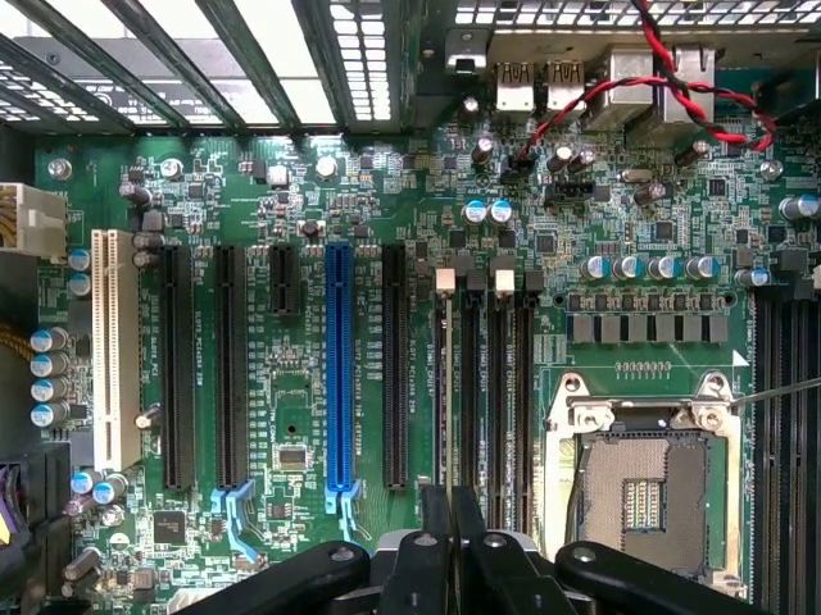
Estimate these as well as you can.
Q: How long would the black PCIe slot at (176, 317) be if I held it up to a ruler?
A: I make the black PCIe slot at (176, 317) about 8.8 cm.
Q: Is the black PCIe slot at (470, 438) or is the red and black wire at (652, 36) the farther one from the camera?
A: The black PCIe slot is the more distant one.
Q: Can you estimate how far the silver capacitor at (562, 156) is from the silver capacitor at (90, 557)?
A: It's about 23.0 cm.
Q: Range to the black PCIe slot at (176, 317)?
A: Roughly 18.5 cm.
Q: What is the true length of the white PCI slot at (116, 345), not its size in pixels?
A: Best guess, 8.5 cm.
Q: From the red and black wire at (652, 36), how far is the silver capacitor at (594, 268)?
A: About 10.8 cm, straight-line.
